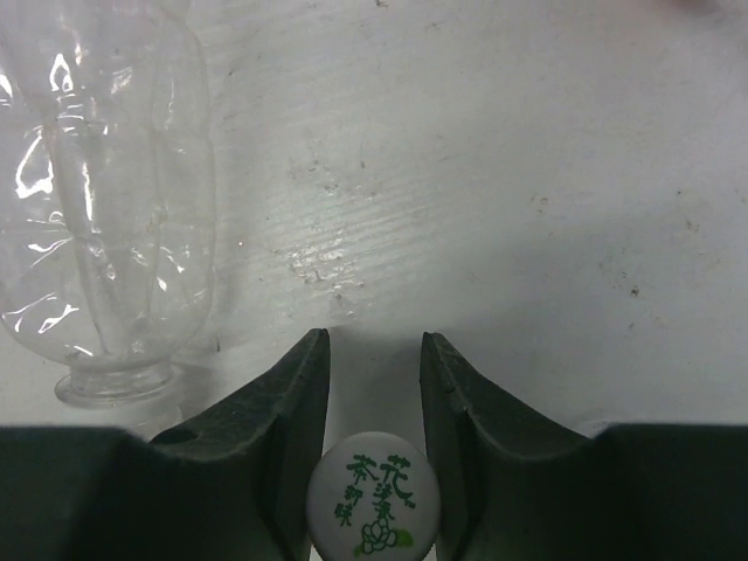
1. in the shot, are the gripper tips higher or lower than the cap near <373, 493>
higher
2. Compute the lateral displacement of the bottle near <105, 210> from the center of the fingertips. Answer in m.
left: 0.068 m
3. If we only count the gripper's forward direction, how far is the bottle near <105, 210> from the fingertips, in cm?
approximately 1.4 cm
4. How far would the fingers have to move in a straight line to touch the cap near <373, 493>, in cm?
approximately 6.2 cm
